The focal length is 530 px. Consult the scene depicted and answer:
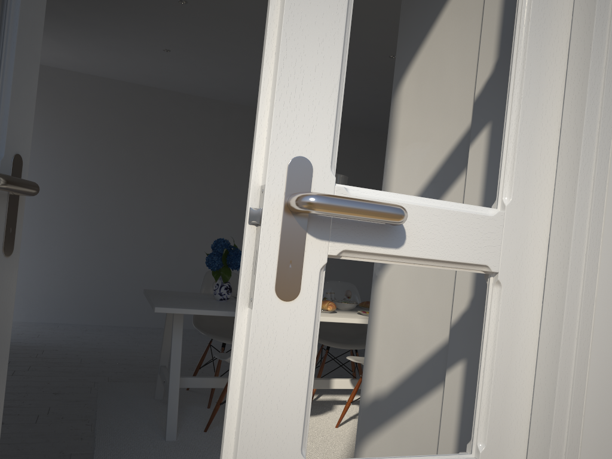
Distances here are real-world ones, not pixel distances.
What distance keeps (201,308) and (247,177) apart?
3645 mm

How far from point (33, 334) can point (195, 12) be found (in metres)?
3.11

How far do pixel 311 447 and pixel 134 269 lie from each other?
3.60 meters

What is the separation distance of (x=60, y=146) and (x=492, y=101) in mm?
5098

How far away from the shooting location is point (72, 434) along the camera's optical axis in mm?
2553

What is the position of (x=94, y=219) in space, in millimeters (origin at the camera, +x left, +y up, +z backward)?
(2197, 318, -5507)

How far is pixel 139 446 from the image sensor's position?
2471 mm

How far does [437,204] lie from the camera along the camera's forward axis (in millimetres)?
895

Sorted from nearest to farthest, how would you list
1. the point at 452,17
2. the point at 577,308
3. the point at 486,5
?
the point at 577,308
the point at 486,5
the point at 452,17

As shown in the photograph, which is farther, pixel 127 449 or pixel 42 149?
pixel 42 149

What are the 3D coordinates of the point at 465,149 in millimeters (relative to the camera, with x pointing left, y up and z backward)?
(-424, 268, -1405)

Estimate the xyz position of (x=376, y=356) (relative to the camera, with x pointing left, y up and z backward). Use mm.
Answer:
(-233, -349, -1739)

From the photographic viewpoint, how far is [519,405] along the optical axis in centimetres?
96

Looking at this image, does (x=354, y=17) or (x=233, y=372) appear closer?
(x=233, y=372)

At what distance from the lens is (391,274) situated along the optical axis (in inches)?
67.0

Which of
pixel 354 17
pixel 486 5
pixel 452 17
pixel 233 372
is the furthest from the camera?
pixel 354 17

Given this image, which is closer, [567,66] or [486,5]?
[567,66]

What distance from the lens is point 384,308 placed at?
1.72m

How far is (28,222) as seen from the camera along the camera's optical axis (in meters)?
5.29

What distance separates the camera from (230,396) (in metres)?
0.80

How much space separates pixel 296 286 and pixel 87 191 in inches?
206

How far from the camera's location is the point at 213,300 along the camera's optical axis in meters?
3.02

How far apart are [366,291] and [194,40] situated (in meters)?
3.66
